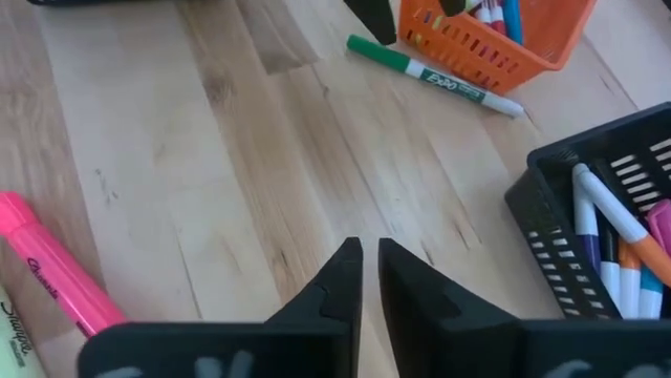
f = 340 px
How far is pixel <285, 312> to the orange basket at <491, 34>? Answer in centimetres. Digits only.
20.2
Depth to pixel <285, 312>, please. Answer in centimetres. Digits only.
6.2
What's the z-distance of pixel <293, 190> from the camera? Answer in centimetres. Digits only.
21.6
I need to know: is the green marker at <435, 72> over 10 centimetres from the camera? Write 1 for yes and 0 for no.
1
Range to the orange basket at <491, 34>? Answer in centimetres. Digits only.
19.7
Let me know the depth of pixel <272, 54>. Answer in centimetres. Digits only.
24.3
